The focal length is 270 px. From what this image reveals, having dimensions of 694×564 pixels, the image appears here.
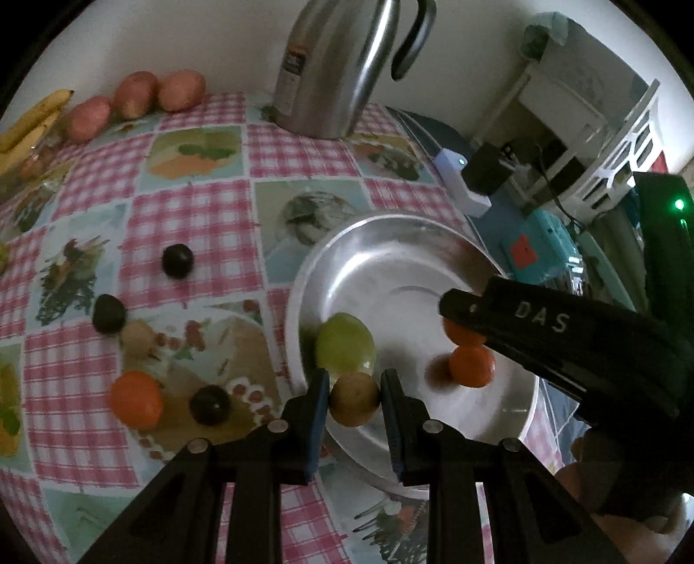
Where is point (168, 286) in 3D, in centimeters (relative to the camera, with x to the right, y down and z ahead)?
(-13.5, -1.4, 16.3)

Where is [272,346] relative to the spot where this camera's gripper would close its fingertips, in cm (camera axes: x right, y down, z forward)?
(-5.4, -0.7, 4.4)

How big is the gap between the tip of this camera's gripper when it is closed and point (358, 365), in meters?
0.024

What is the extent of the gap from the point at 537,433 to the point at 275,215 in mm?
347

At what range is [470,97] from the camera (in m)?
0.412

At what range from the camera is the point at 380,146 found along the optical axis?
1.062 ft

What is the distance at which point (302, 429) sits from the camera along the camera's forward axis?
7.8 centimetres

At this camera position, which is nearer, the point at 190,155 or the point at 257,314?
the point at 257,314

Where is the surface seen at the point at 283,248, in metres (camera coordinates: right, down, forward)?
(-0.055, -0.046, 0.208)

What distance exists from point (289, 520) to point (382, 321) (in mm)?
164

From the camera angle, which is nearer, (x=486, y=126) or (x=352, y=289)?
(x=352, y=289)

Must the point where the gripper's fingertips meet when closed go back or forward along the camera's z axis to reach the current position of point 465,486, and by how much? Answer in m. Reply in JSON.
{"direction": "back", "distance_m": 0.081}

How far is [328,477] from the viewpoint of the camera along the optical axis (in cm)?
14.9

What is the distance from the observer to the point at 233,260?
0.189m

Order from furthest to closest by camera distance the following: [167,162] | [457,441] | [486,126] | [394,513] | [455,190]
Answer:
[486,126] → [455,190] → [167,162] → [394,513] → [457,441]

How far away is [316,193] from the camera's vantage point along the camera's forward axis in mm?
245

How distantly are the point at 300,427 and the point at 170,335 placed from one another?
5.17 inches

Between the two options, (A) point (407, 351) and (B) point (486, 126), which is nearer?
(A) point (407, 351)

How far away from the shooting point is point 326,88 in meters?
0.231

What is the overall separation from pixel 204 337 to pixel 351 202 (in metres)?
0.185

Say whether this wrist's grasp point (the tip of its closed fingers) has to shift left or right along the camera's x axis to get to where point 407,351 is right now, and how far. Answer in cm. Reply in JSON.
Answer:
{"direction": "right", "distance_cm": 4.5}

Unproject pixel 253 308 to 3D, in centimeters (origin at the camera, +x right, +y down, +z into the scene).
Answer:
(-7.0, 0.2, 18.0)

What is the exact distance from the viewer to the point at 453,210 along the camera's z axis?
1.023ft

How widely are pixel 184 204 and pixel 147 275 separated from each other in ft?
0.247

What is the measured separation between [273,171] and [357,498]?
295 millimetres

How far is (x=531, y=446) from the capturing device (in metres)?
0.204

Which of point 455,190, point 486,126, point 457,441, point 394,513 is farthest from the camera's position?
point 486,126
